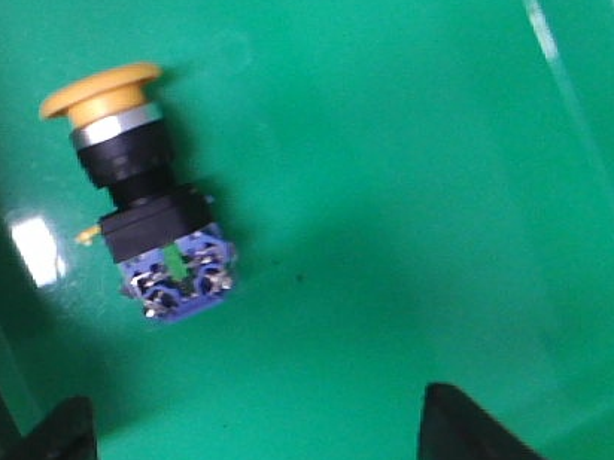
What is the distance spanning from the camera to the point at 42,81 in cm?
23.0

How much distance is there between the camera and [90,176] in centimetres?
21.4

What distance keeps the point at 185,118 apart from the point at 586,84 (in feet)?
0.459

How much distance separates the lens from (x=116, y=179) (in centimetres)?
20.8

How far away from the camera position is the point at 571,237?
10.73 inches

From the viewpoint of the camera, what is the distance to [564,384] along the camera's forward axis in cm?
27.3

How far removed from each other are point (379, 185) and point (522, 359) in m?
0.082

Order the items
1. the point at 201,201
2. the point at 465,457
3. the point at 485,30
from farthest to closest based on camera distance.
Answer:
1. the point at 485,30
2. the point at 201,201
3. the point at 465,457

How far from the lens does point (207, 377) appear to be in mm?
243

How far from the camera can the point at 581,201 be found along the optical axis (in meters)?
0.274

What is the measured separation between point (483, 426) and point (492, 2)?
20.0 centimetres

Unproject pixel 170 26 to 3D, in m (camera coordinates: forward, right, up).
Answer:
(0.239, -0.044, 0.066)

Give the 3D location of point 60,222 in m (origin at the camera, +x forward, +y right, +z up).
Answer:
(0.231, -0.079, 0.002)

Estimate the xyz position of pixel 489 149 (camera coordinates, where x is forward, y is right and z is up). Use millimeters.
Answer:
(265, 64, 28)

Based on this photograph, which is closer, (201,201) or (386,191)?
(201,201)

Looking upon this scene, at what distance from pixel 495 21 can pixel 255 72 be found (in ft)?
0.286

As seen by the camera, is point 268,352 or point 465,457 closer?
point 465,457

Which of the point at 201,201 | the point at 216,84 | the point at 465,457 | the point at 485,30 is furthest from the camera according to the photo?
the point at 485,30

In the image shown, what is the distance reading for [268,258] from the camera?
247 mm

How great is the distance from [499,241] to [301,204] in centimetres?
7.3

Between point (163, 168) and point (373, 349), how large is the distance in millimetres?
98

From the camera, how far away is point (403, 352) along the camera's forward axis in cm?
25.9
